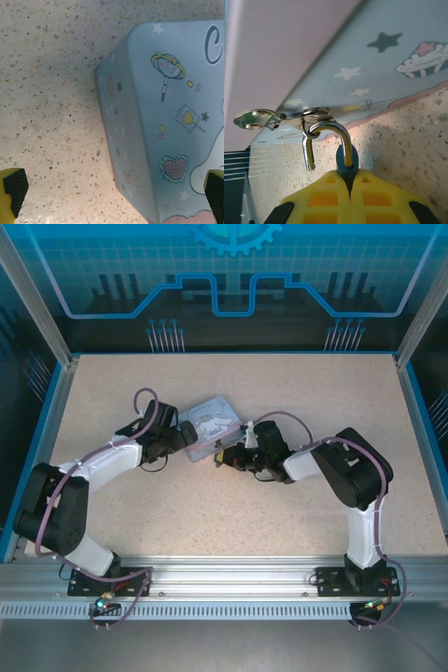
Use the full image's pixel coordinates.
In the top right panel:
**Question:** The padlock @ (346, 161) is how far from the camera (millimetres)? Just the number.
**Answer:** 86

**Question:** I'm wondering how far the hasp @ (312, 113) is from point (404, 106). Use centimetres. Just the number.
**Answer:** 4.5

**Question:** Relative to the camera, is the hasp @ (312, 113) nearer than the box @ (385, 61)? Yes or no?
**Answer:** no

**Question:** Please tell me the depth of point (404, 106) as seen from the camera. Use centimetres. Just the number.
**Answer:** 8.9

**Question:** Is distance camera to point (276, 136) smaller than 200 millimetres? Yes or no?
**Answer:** yes

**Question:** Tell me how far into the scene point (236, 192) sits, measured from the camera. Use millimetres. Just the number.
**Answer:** 640

